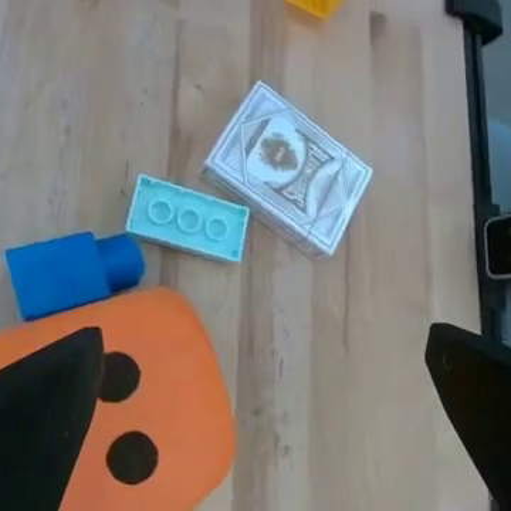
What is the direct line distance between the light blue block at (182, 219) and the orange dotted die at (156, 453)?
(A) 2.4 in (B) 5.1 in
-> (B) 5.1 in
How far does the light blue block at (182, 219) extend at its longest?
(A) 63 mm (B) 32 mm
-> (A) 63 mm
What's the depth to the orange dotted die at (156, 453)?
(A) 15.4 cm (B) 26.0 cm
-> (A) 15.4 cm
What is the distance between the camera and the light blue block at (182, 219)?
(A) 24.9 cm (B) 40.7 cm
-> (A) 24.9 cm
